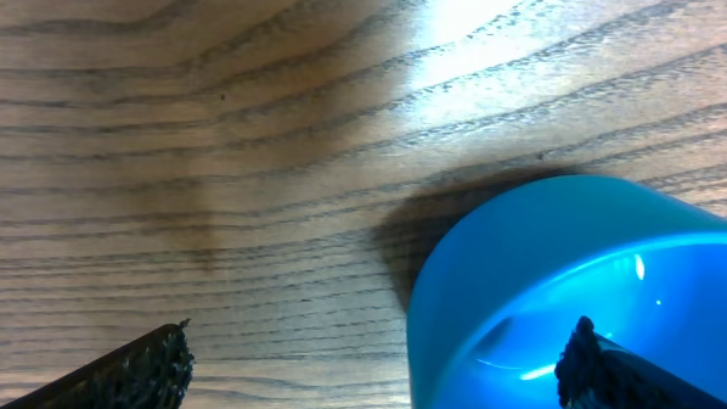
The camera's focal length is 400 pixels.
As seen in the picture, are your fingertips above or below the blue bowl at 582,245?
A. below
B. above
A
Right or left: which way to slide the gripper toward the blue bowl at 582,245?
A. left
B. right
B
